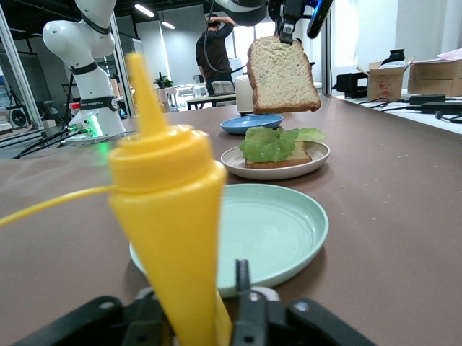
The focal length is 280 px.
Is the mint green plate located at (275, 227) leftward or rightward of the gripper? Answer: Right.
With depth held fixed, what translation aligns the gripper with the yellow squeeze bottle? Use m. A rough figure will do. Answer: Left by 0.01 m / up by 0.07 m.
Would the hand remain short of the mint green plate following a 0.33 m forward move along its axis? Return a boolean. Answer: False
